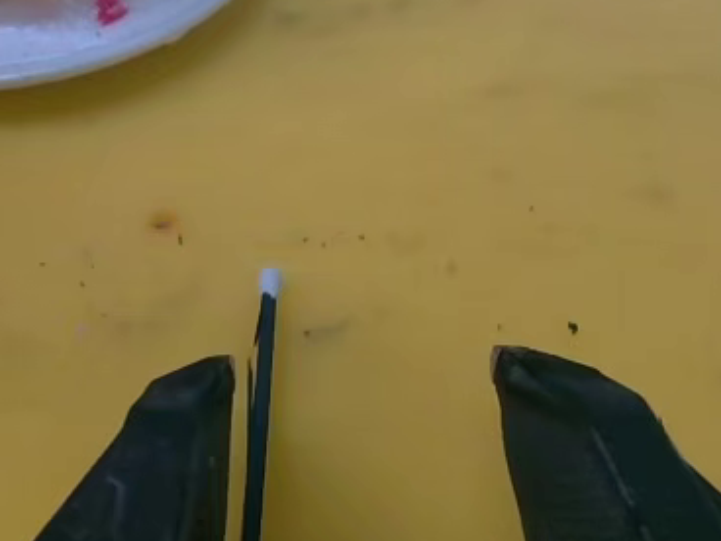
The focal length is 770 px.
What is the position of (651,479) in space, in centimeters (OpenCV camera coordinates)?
(2.6, 1.9, 6.9)

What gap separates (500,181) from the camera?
162 millimetres

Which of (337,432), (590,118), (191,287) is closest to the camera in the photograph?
(337,432)

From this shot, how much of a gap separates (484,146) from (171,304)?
0.08 m

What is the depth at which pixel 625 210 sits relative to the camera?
6.13 inches

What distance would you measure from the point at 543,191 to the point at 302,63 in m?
0.07

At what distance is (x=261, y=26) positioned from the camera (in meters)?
0.20

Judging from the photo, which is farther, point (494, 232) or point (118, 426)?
point (494, 232)

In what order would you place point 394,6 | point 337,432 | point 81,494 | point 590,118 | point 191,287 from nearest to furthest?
point 81,494, point 337,432, point 191,287, point 590,118, point 394,6

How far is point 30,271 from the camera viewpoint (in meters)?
0.14

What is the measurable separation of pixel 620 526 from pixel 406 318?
7.3 centimetres

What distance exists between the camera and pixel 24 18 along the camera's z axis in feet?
0.56

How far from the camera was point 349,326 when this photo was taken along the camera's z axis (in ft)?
0.45

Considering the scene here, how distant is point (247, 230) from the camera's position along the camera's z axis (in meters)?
0.15

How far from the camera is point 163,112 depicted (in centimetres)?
17.7

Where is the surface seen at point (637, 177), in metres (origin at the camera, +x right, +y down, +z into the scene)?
(0.057, -0.019, 0.163)

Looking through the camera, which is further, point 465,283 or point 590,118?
point 590,118

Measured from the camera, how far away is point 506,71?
190 mm

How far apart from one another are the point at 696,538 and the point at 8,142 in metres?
0.16

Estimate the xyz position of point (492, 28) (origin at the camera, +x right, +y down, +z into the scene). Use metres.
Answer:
(0.034, -0.063, 0.203)

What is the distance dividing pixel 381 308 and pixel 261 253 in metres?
0.03

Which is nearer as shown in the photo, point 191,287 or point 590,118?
point 191,287

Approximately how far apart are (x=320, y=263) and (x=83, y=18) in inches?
3.36
